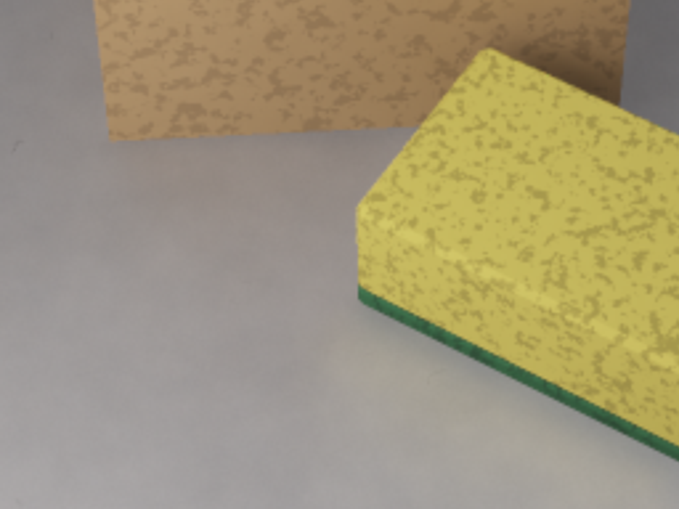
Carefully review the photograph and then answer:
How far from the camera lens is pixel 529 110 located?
30.99 inches

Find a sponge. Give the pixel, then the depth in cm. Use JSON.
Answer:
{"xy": [587, 253], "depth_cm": 75.9}

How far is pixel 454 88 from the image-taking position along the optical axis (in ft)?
2.60

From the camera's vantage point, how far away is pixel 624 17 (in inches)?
31.63

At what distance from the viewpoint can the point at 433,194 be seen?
771mm

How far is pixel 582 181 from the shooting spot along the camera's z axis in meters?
0.77
